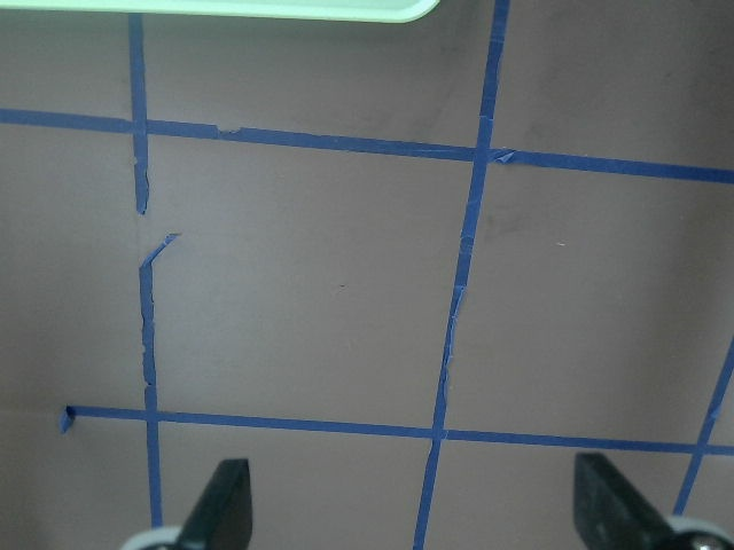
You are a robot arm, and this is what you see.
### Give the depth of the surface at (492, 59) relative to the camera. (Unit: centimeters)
About 36.2 cm

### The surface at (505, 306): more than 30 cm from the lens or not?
Yes

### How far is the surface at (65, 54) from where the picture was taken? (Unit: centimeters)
About 35.5 cm

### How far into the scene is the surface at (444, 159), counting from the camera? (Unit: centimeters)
About 38.4 cm

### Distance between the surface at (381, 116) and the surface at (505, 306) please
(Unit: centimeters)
About 17.5 cm

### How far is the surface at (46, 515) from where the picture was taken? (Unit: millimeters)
About 477 mm

